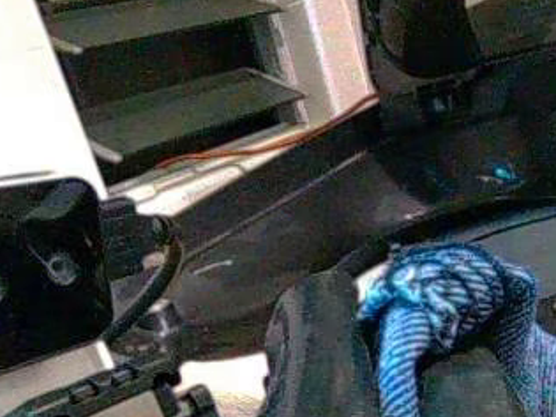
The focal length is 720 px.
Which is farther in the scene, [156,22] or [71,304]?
[156,22]

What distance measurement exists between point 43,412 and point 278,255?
44.2 centimetres

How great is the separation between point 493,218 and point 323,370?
1.876 ft

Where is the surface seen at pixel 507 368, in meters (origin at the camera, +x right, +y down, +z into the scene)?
(0.026, 0.018, 0.080)

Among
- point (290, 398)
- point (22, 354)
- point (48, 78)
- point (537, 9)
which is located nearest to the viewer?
point (290, 398)

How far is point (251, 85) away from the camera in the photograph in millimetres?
979

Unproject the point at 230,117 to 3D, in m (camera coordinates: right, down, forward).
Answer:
(-0.058, -0.112, 0.921)

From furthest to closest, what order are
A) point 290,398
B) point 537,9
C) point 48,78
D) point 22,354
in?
1. point 48,78
2. point 537,9
3. point 22,354
4. point 290,398

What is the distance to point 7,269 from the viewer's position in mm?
158

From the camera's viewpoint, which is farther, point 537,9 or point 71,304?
point 537,9

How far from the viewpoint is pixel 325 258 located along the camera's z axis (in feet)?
1.986

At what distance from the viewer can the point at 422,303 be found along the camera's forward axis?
3.07 inches

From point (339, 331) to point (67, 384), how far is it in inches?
4.31

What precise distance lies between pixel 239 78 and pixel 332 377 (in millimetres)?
936

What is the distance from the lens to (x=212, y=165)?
35.06 inches

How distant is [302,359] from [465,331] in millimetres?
20

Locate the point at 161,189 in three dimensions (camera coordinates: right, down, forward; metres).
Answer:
(-0.133, -0.020, 0.842)

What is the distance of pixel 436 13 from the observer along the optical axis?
61.7 cm

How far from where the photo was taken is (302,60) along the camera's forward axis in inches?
38.47

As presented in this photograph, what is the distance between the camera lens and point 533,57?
58.0 centimetres

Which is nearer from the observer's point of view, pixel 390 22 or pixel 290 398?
pixel 290 398

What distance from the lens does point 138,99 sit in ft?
2.975

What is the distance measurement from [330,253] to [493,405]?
0.544m
